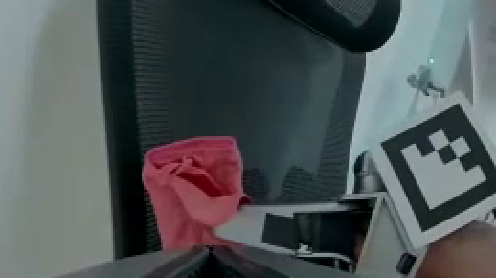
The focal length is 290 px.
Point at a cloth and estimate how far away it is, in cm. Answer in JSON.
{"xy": [190, 185], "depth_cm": 19.6}
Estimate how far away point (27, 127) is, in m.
0.302
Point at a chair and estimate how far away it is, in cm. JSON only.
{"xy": [207, 75], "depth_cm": 29.5}
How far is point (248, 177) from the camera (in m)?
0.334
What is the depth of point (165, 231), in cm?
20.5
